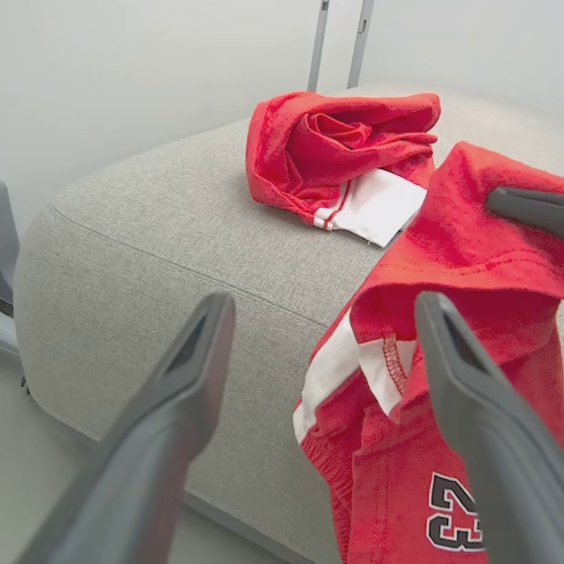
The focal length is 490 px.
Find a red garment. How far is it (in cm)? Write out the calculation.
Position in the image: (326, 141)
Opposite edges: (341, 228), (343, 98)
Span in the image = √((343 - 341)² + (228 - 98)²) = 130 px
Physical span ≈ 11.0 cm
Distance = focal length × physical span / span in the image = 490 × 11.0 / 130 = 41.5 cm
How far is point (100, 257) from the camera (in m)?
0.399
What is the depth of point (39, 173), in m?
0.712
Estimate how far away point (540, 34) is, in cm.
115.6
